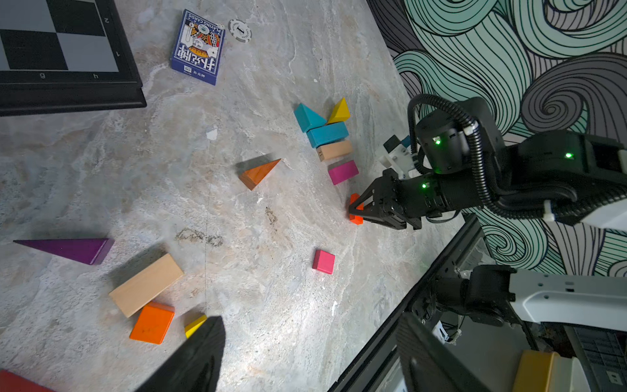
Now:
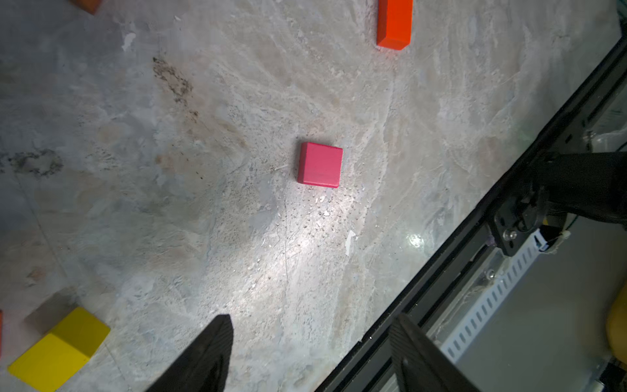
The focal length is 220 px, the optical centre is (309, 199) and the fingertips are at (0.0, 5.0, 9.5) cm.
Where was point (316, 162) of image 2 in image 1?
[322, 260]
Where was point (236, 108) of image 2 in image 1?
[292, 230]
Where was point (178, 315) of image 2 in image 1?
[245, 332]
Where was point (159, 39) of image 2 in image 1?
[269, 200]
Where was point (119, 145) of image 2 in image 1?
[245, 238]
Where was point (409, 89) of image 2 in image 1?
[364, 233]
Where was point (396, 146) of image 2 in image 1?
[358, 258]
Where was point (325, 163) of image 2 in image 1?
[326, 261]
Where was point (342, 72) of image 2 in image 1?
[335, 221]
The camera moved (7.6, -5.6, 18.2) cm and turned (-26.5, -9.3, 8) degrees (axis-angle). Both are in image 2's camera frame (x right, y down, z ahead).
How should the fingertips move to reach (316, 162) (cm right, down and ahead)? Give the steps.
Same point in image 1: (322, 260)
Lens distortion: small
With the camera's turn undone = (322, 260) rotated by (26.5, 9.3, -8) degrees = (360, 152)
Shift in x = 360 − 316 = 44 px
Pixels from centre = 360 − 309 = 51 px
Depth = (focal length × move right − pixels from centre × move ahead) ÷ shift = (220 × 7.6 − 51 × 18.2) ÷ 44 = (1672 − 928.2) ÷ 44 = 743.8 ÷ 44 = 16.9 cm
Right of the camera = (x − centre x) × depth ÷ focal length = (316 − 309) × 16.9 ÷ 220 = 0.5 cm
Down from the camera = (y − centre y) × depth ÷ focal length = (162 − 199) × 16.9 ÷ 220 = -2.8 cm
Offset = (right, down, depth) − fingertips = (0.5, -2.8, 16.9) − (0.0, 5.0, 9.5) = (0.5, -7.8, 7.4) cm
Between the fingers? no
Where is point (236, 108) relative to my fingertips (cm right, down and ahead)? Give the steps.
Same point in image 1: (292, 230)
Lens distortion: small
With the camera's turn undone = (292, 230) rotated by (26.5, 9.3, -8) degrees = (326, 125)
Shift in x = 326 − 236 = 90 px
Pixels from centre = 326 − 309 = 17 px
Depth = (focal length × move right − pixels from centre × move ahead) ÷ shift = (220 × 7.6 − 17 × 18.2) ÷ 90 = (1672 − 309.4) ÷ 90 = 1362.6 ÷ 90 = 15.1 cm
Right of the camera ≈ -5.0 cm
Down from the camera ≈ -5.9 cm
Offset = (right, down, depth) − fingertips = (-5.0, -5.9, 15.1) − (0.0, 5.0, 9.5) = (-5.0, -10.9, 5.6) cm
Between the fingers? no
